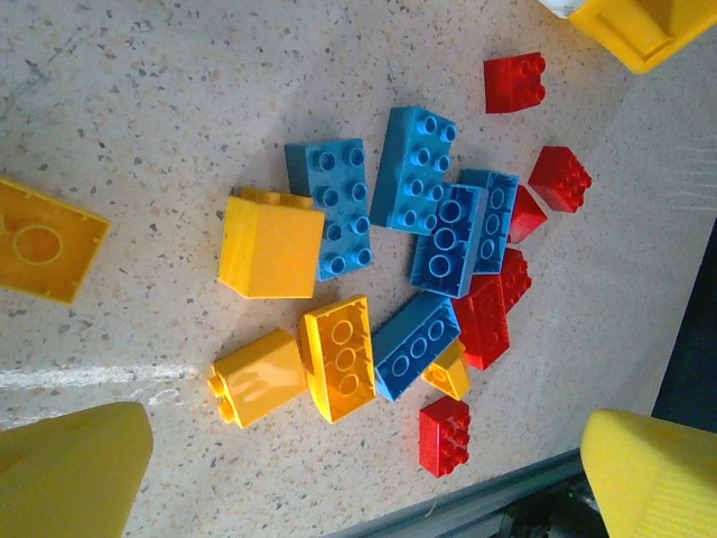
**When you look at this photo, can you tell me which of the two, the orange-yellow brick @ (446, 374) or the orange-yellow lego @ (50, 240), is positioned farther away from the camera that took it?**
That's the orange-yellow brick.

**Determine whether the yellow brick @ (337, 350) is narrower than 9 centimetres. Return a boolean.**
True

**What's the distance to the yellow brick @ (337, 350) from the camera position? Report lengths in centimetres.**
Roughly 22 centimetres.

